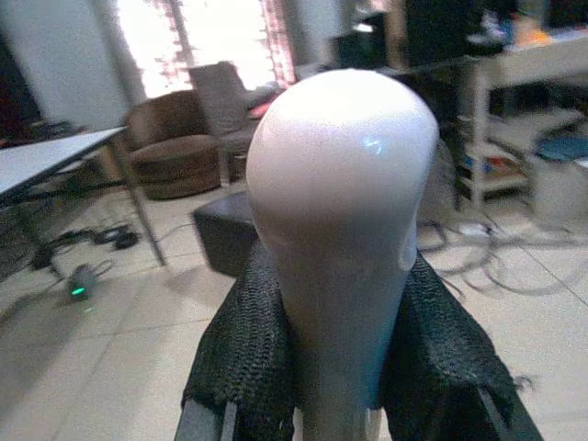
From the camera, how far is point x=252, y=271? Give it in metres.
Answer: The camera is 0.069 metres from point x=252, y=271.
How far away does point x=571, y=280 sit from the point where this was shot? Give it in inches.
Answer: The camera is 44.4 inches from point x=571, y=280.
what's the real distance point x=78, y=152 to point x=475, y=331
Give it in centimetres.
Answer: Somewhere around 131.0 centimetres.
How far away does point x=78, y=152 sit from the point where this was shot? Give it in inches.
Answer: The depth is 45.0 inches.
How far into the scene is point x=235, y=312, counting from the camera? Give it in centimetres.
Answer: 6.3 centimetres or so.
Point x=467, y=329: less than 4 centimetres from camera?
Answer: no
